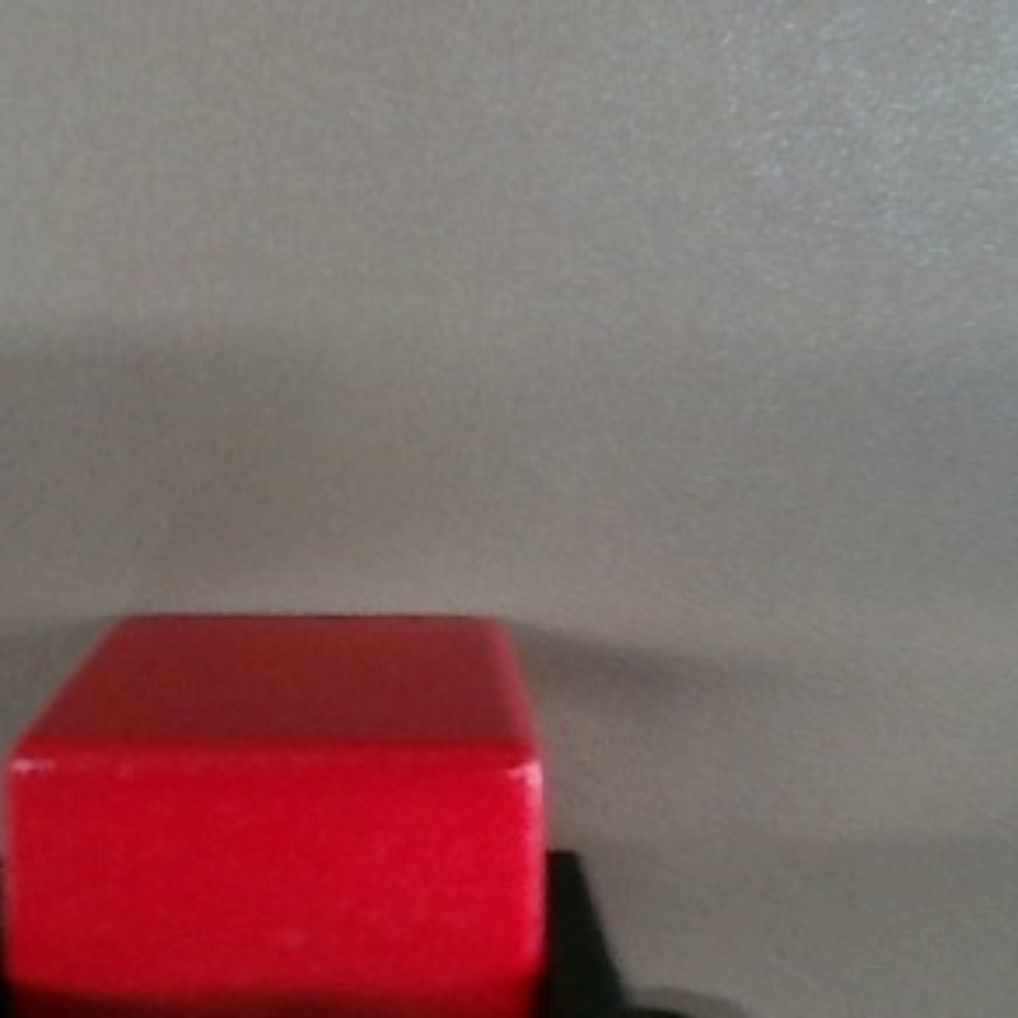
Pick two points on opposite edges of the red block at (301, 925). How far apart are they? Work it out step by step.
True size ≈ 4.9 cm
Endpoints: (5, 925), (540, 925)
Size in pixels = 540 − 5 = 535 px
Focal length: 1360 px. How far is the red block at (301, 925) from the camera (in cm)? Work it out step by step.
Distance = focal length × true size ÷ size in pixels = 1360 × 4.9 ÷ 535 = 12.5 cm
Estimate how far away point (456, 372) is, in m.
0.17
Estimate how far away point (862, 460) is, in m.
0.17
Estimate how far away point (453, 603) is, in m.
0.17
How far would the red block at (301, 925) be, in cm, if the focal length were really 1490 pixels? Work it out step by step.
Distance = focal length × true size ÷ size in pixels = 1490 × 4.9 ÷ 535 = 13.6 cm
